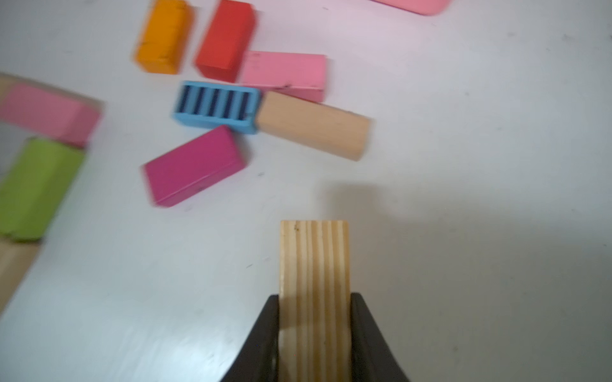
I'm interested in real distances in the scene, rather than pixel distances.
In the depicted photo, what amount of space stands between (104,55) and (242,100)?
13.3 centimetres

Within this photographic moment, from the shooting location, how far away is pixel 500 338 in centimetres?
12.5

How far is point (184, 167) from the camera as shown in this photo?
0.138 m

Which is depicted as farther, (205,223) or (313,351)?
(205,223)

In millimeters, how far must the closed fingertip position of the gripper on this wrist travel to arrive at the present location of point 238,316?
60

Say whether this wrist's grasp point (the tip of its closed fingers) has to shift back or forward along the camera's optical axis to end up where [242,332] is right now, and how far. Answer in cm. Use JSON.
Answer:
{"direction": "forward", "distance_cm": 3.3}

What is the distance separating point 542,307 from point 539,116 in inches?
4.87

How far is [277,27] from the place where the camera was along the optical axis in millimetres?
181

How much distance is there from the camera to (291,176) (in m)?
0.148

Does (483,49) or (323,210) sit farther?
(483,49)

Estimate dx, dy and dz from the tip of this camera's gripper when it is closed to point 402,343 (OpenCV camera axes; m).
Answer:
(0.054, 0.035, 0.031)

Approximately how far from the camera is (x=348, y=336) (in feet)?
0.254

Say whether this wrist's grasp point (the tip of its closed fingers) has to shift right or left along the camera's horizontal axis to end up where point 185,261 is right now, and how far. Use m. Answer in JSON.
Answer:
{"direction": "left", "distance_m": 0.080}

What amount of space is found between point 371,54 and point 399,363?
0.659 feet

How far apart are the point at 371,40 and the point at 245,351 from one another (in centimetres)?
20.6

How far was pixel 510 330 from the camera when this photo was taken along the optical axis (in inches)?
4.97

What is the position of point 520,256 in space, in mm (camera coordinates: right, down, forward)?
(133, 41, 135)

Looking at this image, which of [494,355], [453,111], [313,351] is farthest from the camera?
[453,111]

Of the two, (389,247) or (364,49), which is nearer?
(389,247)

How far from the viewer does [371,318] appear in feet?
0.261

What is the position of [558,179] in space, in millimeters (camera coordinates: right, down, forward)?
(169, -5, 146)

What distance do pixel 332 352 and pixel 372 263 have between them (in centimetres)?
6.9

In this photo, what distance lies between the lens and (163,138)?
157 mm

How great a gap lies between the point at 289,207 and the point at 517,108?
181 mm

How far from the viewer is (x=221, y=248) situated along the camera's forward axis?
0.138 m

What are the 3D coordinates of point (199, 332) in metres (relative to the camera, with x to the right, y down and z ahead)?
(-0.066, 0.081, 0.128)

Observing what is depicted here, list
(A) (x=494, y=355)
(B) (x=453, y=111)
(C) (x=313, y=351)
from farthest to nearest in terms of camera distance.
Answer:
(B) (x=453, y=111), (A) (x=494, y=355), (C) (x=313, y=351)
